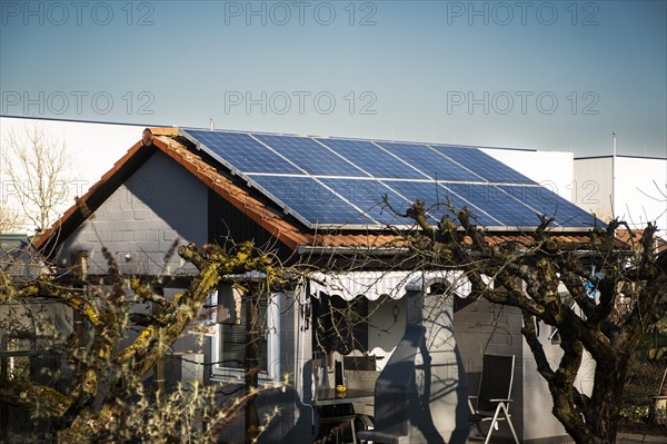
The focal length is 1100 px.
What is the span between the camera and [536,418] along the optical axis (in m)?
15.6

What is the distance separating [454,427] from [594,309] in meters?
2.85

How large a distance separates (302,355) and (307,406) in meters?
0.64

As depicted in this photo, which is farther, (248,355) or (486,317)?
(486,317)

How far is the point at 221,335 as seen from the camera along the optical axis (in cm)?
1550

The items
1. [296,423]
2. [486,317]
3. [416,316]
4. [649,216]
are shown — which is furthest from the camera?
[649,216]

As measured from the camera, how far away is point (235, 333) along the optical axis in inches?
603

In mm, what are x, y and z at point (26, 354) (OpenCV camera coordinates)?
(-3911, 1683, 14008)

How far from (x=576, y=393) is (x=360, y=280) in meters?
4.35

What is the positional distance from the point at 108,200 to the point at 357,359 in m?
4.81

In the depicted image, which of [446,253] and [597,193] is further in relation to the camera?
[597,193]

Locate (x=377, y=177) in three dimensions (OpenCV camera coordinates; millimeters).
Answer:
(651, -659, 16312)

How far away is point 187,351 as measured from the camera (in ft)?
50.9

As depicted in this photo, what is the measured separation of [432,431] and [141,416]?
5363mm

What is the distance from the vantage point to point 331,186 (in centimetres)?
1530

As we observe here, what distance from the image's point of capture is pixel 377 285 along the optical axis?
545 inches

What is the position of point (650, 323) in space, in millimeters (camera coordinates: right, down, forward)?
(2707, 863, 9391)

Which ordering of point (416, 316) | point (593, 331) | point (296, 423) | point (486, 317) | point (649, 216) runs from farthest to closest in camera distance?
point (649, 216)
point (486, 317)
point (296, 423)
point (416, 316)
point (593, 331)

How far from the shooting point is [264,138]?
56.7 ft

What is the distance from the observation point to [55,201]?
3531 cm

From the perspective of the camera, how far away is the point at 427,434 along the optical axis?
1127 centimetres

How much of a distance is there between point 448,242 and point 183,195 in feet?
21.8

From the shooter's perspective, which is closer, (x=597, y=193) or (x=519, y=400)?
(x=519, y=400)
